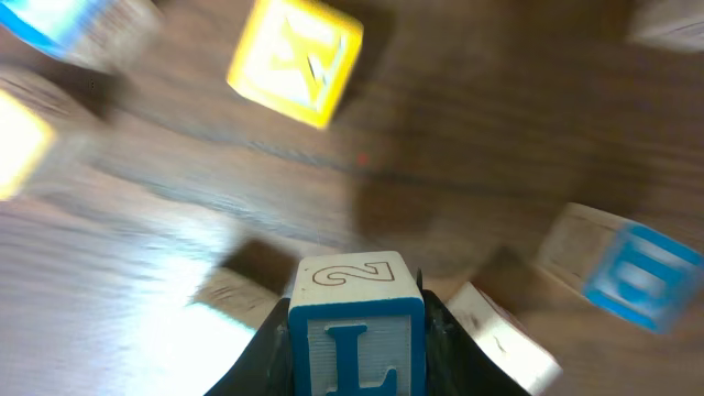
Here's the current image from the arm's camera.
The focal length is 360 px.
What is the direct line distance between the point at column 513, row 250 and the point at column 76, row 146 (cm)? Answer in a sentence.
The direct distance between the point at column 513, row 250 and the point at column 76, row 146 works out to 17.4 cm.
Looking at this photo, would you say the point at column 301, row 56 is nearer to the camera than the point at column 513, row 250?
Yep
Depth of the point at column 88, row 277 from the viewer (cm)? Answer in a sentence.
The range from the camera to the point at column 88, row 277 is 14.3 cm.
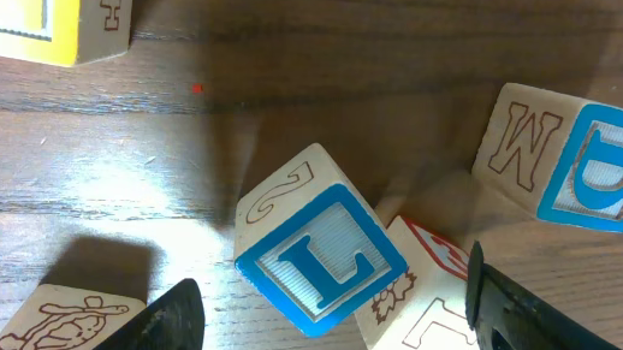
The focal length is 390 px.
What is the direct line distance between the point at column 506, row 196 and the point at column 247, row 29 (cm)? Answer in a sentence.
The direct distance between the point at column 506, row 196 and the point at column 247, row 29 works out to 8.2 cm.
Depth of the point at column 230, row 98 from the viewer (cm)? Answer in a sentence.
The range from the camera to the point at column 230, row 98 is 10.4 cm.
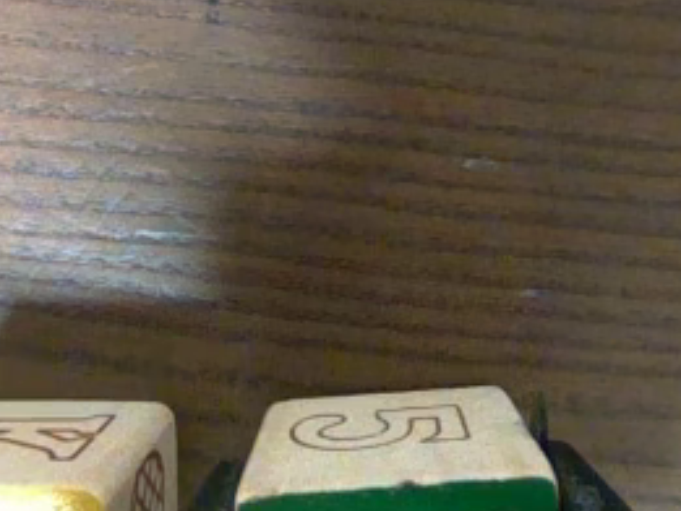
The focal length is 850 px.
What is the direct line distance between the point at column 144, row 149 and the point at column 627, row 321 (cm)? Answer in a sentence.
The direct distance between the point at column 144, row 149 and the point at column 627, row 321 works out to 6.5 cm.
Depth of the point at column 144, row 149 from the viewer (cm)? Answer in a sentence.
The range from the camera to the point at column 144, row 149 is 10.7 cm.
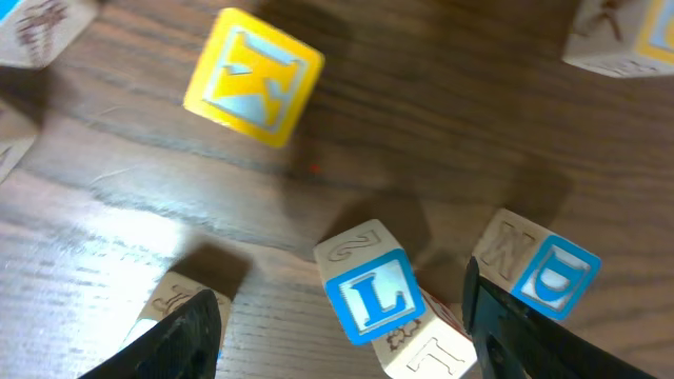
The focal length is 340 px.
What is the direct line distance between the point at column 615, row 47 and the point at column 403, row 319 (cm)? Answer in a sentence.
The direct distance between the point at column 615, row 47 and the point at column 403, row 319 works out to 12.4 cm.
Depth of the point at column 378, row 177 from the viewer (cm)? Answer in a sentence.
The range from the camera to the point at column 378, row 177 is 14.4 cm.
